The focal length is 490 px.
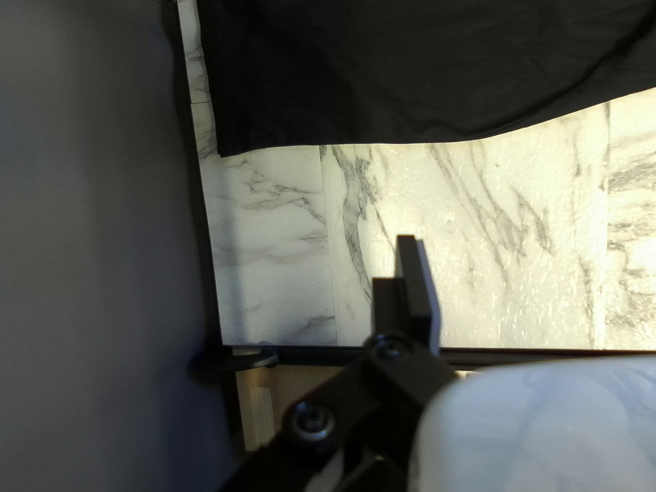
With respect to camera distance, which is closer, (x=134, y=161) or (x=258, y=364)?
(x=134, y=161)

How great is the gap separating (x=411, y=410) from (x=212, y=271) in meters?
0.581

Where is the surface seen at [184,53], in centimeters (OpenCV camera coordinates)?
(-16.9, -22.7, 59.8)

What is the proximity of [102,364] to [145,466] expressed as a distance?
0.142 metres

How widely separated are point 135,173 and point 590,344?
535 mm

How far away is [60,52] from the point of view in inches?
18.40

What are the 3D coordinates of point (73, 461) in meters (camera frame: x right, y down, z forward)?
(-0.237, 0.201, 0.467)

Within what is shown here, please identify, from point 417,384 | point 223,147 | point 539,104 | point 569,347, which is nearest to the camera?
point 417,384

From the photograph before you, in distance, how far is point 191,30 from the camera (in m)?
0.589

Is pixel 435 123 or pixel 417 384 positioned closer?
pixel 417 384

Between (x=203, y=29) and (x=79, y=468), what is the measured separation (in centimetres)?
48.3

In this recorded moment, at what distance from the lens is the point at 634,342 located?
20.31 inches

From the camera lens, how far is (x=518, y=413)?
0.068 m

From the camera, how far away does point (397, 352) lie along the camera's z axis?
100mm

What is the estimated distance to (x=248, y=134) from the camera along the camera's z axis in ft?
1.941

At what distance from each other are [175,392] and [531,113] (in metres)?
0.521

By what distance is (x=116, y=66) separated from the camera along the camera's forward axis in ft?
1.746

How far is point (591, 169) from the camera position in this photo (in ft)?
1.632

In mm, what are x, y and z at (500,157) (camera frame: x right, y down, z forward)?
(185, -95, 521)

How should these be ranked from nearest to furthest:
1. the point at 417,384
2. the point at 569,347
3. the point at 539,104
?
the point at 417,384, the point at 539,104, the point at 569,347

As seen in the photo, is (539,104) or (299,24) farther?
(299,24)

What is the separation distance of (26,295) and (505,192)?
46.7 cm

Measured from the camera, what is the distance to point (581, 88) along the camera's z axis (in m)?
0.481
